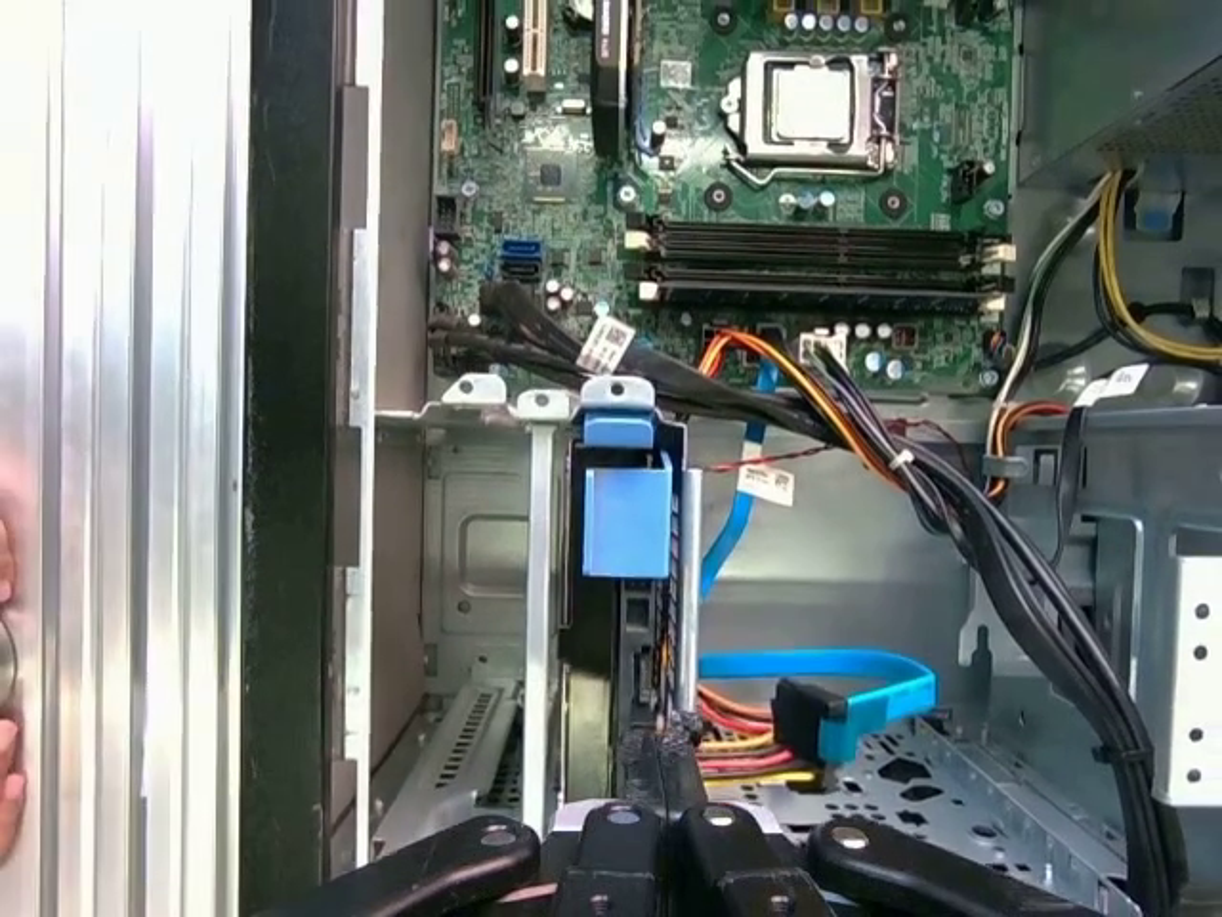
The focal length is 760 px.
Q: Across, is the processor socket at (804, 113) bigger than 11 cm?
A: No.
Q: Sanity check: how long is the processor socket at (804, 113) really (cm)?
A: 7.3 cm.
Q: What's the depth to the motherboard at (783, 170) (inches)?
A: 12.4 in.
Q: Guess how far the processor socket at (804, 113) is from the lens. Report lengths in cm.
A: 31.4 cm.
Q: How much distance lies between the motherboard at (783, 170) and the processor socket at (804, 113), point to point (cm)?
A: 2.5 cm.
